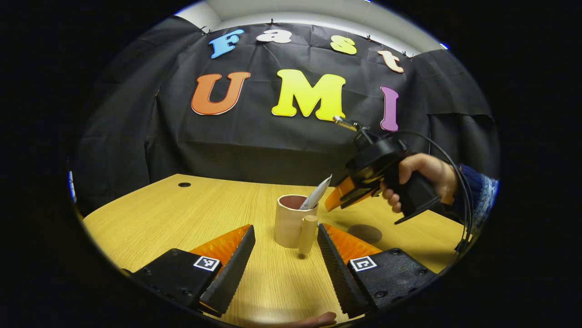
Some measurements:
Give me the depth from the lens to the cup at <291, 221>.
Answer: That's 21.4 cm.
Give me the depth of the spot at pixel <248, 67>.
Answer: That's 55.9 cm.
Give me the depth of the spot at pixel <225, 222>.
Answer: That's 28.0 cm.
